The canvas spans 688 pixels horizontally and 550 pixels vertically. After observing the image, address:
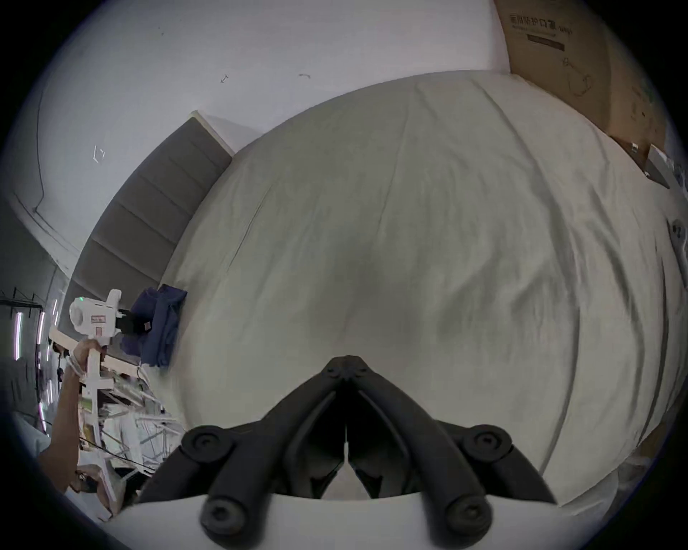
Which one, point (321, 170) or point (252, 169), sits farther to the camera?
point (252, 169)

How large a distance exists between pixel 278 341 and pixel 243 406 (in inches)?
3.90

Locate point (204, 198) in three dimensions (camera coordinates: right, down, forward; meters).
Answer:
(-0.646, -0.356, 0.755)

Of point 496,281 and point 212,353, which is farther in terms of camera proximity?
point 212,353

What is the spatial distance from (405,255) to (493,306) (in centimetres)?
10.0

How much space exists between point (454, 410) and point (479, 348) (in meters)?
0.054

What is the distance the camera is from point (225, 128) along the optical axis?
800 millimetres

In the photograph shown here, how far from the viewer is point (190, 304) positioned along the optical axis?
0.354 m

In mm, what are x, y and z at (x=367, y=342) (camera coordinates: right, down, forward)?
(22, 61, 178)

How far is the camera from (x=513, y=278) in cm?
14.4

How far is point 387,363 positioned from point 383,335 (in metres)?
0.026

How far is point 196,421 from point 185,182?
0.917 metres

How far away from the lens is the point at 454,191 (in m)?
0.212

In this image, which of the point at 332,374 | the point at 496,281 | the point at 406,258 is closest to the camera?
the point at 332,374

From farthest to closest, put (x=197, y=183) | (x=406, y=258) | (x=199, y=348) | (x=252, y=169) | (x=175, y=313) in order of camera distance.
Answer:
(x=197, y=183) → (x=252, y=169) → (x=175, y=313) → (x=199, y=348) → (x=406, y=258)

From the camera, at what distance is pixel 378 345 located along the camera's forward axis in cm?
17.3

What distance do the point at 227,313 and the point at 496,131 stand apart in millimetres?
547

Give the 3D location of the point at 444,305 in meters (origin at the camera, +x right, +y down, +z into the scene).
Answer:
(0.089, 0.026, 0.164)

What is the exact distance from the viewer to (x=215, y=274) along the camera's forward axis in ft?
1.143

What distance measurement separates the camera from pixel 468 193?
20.2cm

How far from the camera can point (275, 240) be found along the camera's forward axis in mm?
306

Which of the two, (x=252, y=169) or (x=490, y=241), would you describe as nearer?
(x=490, y=241)

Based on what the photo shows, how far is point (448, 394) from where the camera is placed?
0.129m
